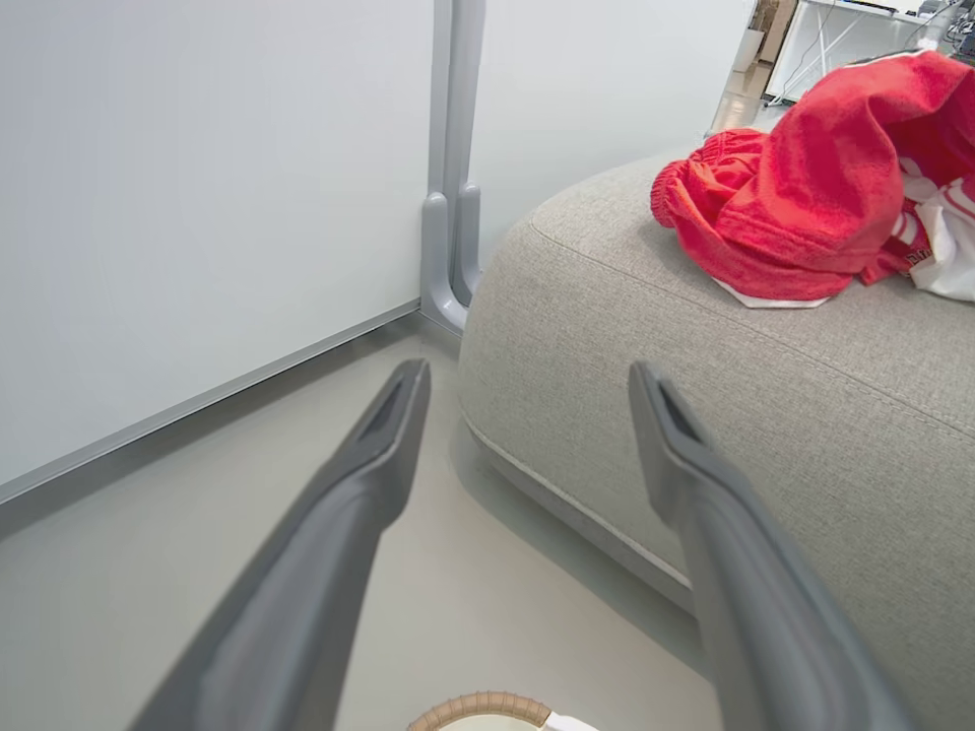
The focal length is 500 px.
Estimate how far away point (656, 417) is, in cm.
9.0
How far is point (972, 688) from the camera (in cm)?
29.0
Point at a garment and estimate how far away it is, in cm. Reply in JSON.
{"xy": [892, 184], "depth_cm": 28.4}
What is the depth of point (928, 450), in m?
0.279
